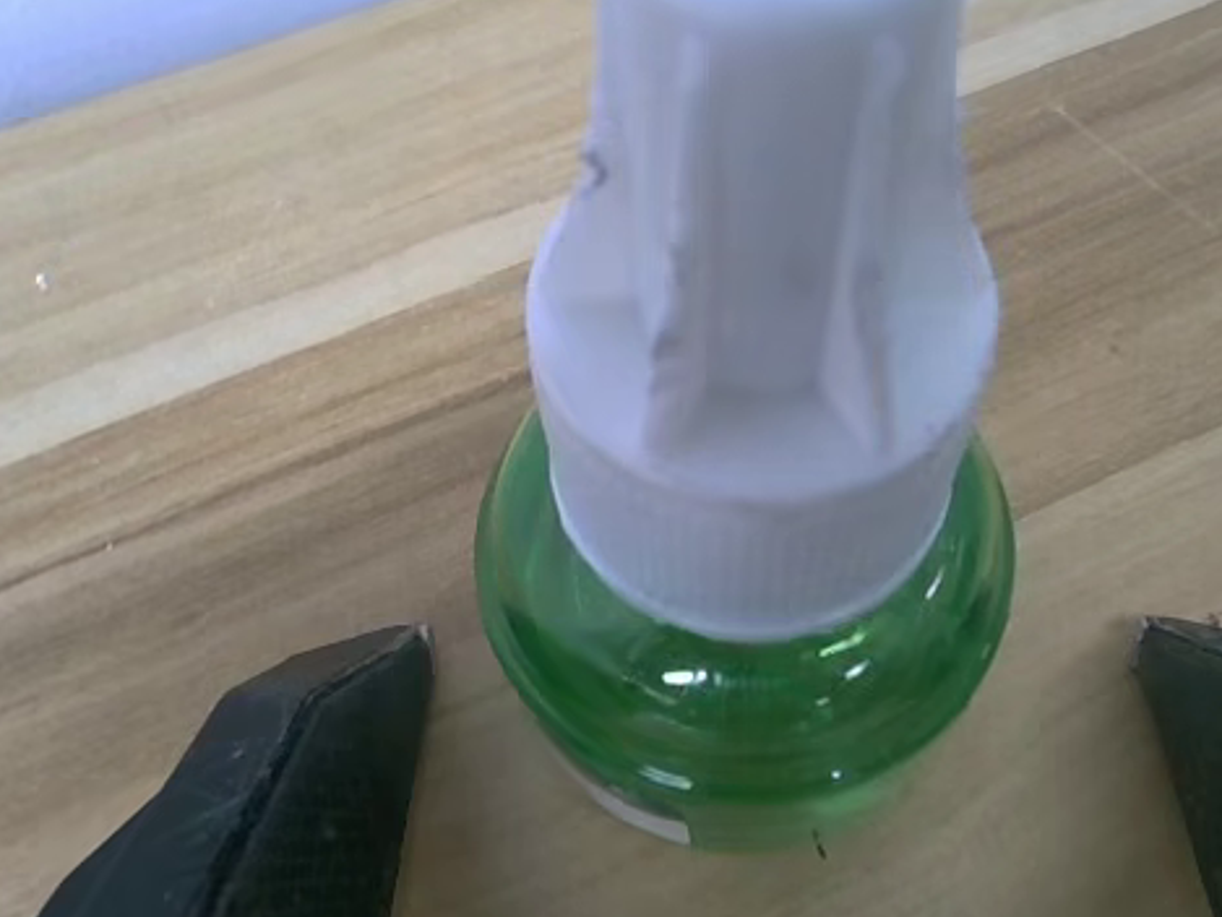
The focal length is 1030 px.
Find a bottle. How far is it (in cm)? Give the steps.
Pixel: (743, 543)
Edges: (538, 398), (978, 398)
Size in pixels = 978 - 538 = 440 px
Physical size ≈ 2.5 cm
Depth = focal length * physical size / size in pixels = 1030 * 2.5 / 440 = 5.9 cm
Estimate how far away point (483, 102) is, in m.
0.143
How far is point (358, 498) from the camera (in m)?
0.115
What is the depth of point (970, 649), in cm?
8.4
